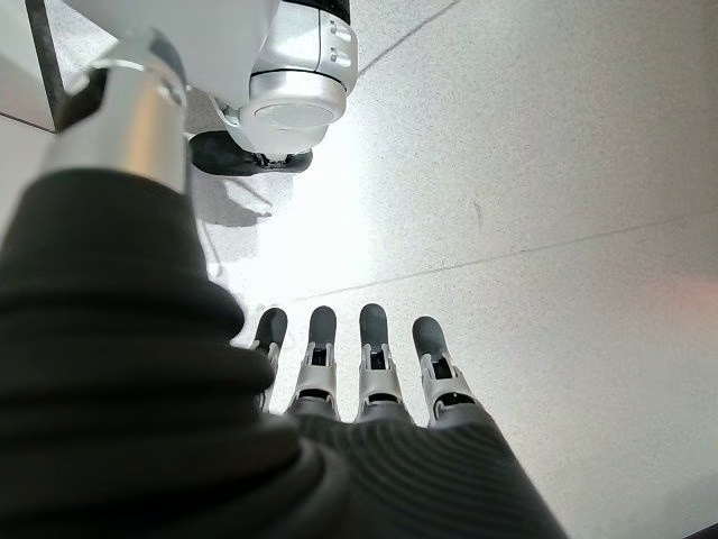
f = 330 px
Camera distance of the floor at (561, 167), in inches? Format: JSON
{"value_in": 20.1}
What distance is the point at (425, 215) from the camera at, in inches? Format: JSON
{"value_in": 19.8}
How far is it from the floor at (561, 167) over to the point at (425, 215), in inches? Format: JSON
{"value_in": 8.7}
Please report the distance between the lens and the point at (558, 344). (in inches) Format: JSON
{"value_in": 22.3}
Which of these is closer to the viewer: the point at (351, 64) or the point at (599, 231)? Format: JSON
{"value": "point at (351, 64)"}
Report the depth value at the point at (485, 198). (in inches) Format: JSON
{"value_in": 20.0}
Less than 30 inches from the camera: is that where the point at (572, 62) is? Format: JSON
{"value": true}
